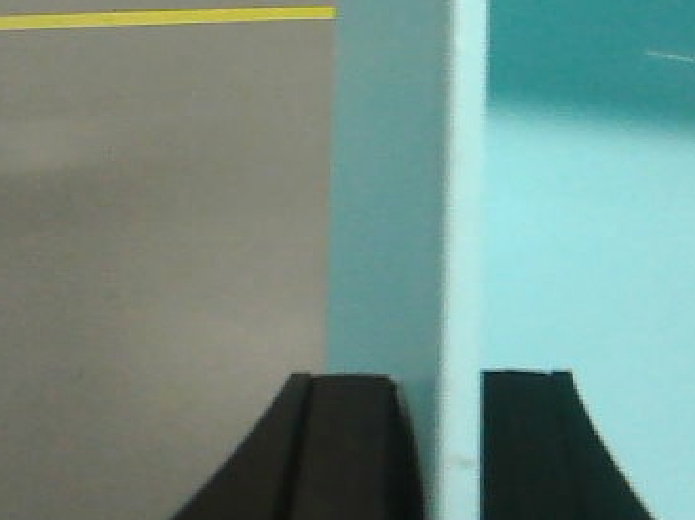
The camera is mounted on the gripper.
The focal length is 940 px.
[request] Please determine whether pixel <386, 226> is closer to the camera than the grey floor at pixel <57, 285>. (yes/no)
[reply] yes
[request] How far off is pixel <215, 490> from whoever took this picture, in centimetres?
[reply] 9.0cm
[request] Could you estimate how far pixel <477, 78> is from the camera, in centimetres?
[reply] 9.4cm
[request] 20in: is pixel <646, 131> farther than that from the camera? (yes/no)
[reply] no
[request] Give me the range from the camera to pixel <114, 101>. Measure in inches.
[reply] 75.8in
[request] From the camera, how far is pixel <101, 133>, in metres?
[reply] 1.834m
